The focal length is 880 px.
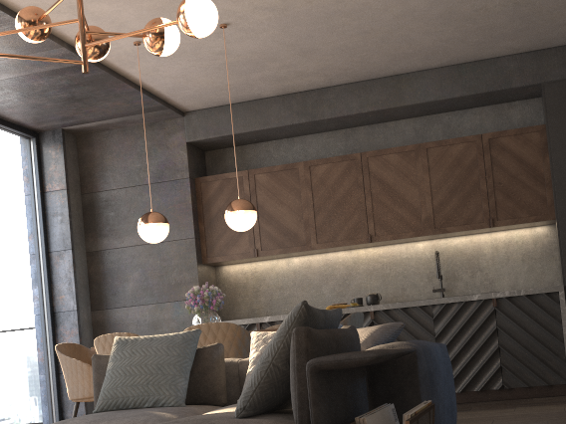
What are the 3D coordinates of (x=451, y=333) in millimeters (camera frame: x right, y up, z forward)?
(1509, -1087, 7764)

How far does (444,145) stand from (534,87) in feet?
3.06

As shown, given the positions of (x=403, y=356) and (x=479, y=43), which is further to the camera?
(x=479, y=43)

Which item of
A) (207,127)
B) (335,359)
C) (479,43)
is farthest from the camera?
(207,127)

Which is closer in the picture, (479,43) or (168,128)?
(479,43)

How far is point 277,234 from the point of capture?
8.58 metres

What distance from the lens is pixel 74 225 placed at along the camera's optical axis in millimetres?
8852

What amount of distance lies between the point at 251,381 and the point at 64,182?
237 inches

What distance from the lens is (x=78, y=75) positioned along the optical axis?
24.2ft

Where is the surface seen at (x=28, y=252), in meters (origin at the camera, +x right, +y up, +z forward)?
(-2.44, -0.39, 8.48)

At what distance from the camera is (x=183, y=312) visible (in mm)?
8608

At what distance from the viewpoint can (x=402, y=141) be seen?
8.70 m

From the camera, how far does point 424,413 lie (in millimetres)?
3070

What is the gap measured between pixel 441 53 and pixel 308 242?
6.95 ft

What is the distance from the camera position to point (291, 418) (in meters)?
3.14

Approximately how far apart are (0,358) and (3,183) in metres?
1.64

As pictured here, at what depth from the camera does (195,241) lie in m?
8.68

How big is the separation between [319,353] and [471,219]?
5306mm

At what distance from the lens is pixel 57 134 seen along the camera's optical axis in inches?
349

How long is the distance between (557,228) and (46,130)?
498 cm

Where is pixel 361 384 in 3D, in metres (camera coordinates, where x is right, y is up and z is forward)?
(0.31, -0.69, 3.49)

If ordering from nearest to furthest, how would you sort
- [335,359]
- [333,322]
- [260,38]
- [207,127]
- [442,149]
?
[335,359] → [333,322] → [260,38] → [442,149] → [207,127]
